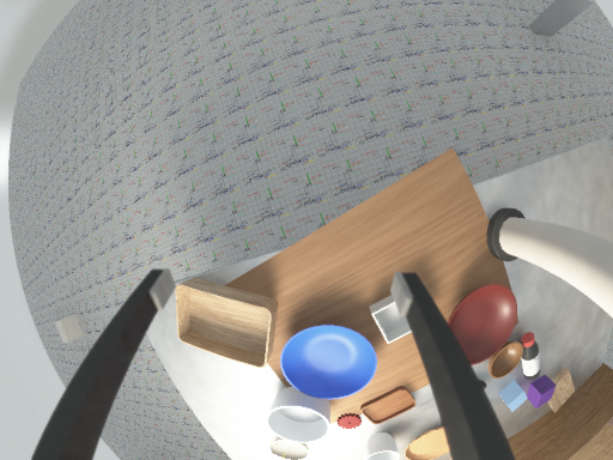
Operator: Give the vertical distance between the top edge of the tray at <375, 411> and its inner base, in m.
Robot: 0.008 meters
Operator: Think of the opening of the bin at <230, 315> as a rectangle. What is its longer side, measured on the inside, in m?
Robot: 0.166 meters
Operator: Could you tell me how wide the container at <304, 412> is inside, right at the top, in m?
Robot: 0.112 meters
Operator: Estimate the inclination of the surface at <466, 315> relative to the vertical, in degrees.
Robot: 89 degrees
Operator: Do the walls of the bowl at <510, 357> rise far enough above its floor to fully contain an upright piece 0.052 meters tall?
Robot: No
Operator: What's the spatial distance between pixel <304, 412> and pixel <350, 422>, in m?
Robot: 0.096 meters
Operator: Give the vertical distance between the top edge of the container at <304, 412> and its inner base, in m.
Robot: 0.055 meters
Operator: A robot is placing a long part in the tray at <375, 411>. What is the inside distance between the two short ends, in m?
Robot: 0.093 meters
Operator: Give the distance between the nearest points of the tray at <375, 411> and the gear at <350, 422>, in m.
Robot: 0.013 meters
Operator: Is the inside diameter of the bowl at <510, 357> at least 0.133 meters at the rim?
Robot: No
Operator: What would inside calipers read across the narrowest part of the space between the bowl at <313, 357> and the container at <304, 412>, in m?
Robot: 0.009 meters
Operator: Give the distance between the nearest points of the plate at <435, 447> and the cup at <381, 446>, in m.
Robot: 0.040 meters
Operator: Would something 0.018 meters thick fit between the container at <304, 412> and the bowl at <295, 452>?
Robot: Yes
